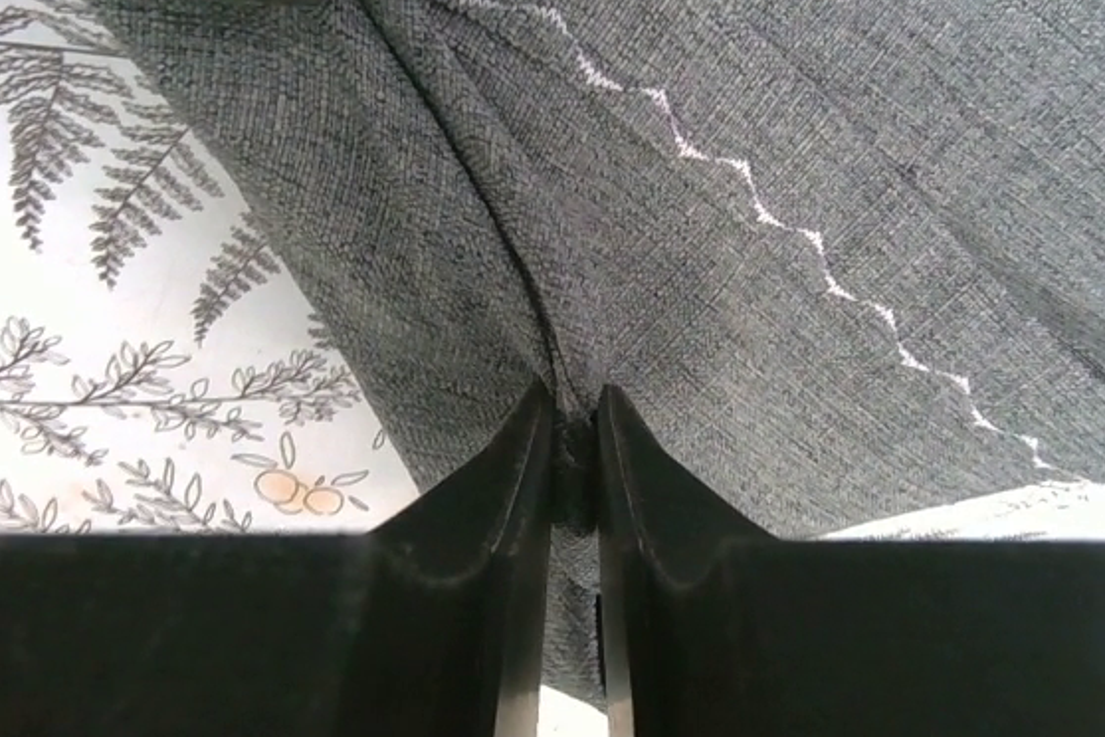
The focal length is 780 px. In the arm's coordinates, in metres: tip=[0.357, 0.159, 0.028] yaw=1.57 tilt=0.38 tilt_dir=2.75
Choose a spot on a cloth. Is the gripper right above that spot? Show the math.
Cloth: pixel (795, 131)
Spot straight below the gripper: (575, 404)
Error right in the image ≈ 0.040 m
Error up in the image ≈ 0.050 m
Image right, in the arm's axes = (cos(yaw), sin(yaw)) = (cos(1.57), sin(1.57)) = (0.001, 1.000)
Image up, in the arm's axes = (-sin(yaw), cos(yaw)) = (-1.000, 0.001)
Move = error right × image right + error up × image up = 0.040 × (0.001, 1.000) + 0.050 × (-1.000, 0.001) = (-0.050, 0.040) m
New position = tip + move = (0.357, 0.159) + (-0.050, 0.040) = (0.307, 0.199) m
Length of the move = √((-0.050)² + 0.040²) = 0.064 m
Lined up (within 0.02 m)? 0.064 ≥ 0.02, so no
